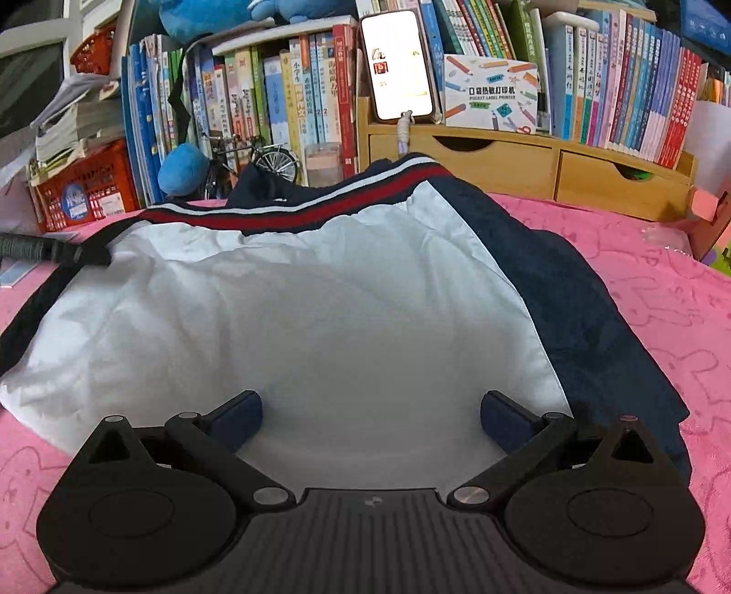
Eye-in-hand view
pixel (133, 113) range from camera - 13.8 in.
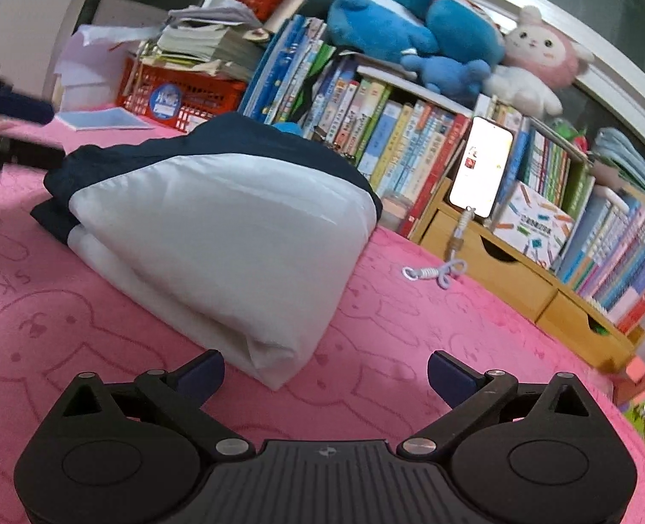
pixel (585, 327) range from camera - 15.3 in.
